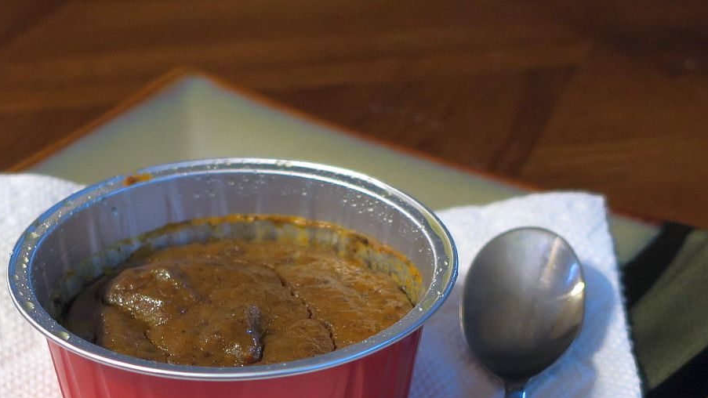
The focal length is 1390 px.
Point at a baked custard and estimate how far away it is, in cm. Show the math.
Position in the image: (241, 301)
Endpoints: (60, 320), (415, 281)
Apparent size = √((415 − 60)² + (320 − 281)²) = 357 px
Real size ≈ 6.9 cm
Distance from the camera = focal length × real size / apparent size = 1390 × 6.9 / 357 = 26.9 cm
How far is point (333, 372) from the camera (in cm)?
23.9
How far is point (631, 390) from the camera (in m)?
0.275
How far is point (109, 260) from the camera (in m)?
0.289
